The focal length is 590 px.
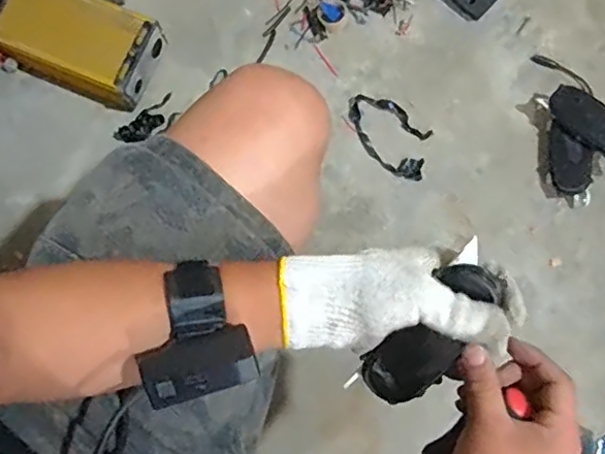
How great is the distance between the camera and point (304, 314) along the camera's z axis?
1.294 feet

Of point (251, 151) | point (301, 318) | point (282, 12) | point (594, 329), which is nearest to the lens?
point (301, 318)

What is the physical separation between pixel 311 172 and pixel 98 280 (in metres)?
0.190

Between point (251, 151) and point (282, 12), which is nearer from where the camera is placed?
point (251, 151)

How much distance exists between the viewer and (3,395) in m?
0.367

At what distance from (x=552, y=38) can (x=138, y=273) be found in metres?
0.750

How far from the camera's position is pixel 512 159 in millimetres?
841

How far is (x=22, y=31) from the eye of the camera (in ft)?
2.571

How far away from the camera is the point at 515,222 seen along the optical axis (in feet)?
2.702

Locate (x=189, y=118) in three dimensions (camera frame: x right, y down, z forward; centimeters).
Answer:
(-9.2, -8.9, 48.0)

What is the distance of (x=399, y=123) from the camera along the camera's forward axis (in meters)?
0.850

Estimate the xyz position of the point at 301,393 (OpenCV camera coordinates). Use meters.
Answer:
(-0.001, 0.221, 0.780)

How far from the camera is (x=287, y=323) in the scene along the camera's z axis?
0.398 meters

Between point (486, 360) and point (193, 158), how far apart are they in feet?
0.839

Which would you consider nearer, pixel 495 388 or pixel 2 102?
pixel 495 388

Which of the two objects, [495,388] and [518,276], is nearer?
[495,388]

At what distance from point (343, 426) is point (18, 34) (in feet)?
2.216

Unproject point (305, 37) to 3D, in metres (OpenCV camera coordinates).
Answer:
(0.004, -0.284, 0.882)

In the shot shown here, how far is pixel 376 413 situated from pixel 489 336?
0.430 m

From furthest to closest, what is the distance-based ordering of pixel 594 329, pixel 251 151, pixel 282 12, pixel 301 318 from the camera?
pixel 282 12 → pixel 594 329 → pixel 251 151 → pixel 301 318

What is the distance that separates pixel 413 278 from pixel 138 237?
20.0 cm

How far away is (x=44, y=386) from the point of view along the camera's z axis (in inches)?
14.66

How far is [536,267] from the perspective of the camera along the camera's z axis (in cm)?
81.6
